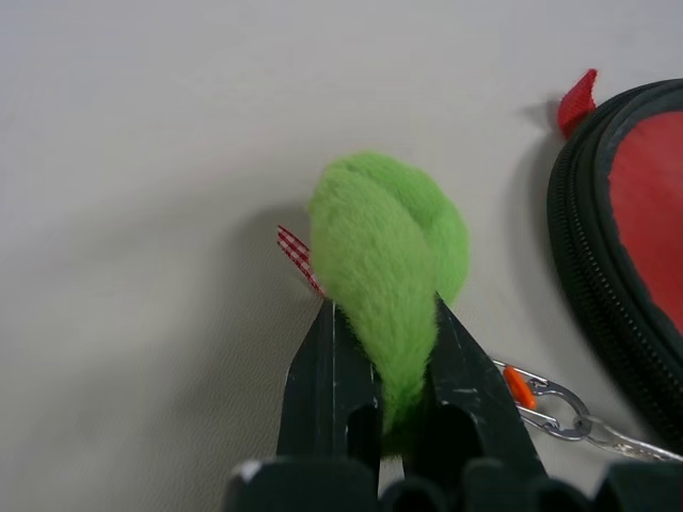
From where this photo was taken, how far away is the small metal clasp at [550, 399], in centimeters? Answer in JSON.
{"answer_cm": 11.2}

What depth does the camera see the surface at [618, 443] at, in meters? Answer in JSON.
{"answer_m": 0.106}

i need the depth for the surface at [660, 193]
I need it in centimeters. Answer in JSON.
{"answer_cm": 15.1}

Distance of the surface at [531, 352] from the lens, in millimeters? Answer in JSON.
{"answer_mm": 118}

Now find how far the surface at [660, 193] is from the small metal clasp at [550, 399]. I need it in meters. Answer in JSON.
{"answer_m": 0.096}

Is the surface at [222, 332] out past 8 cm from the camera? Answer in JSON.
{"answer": true}

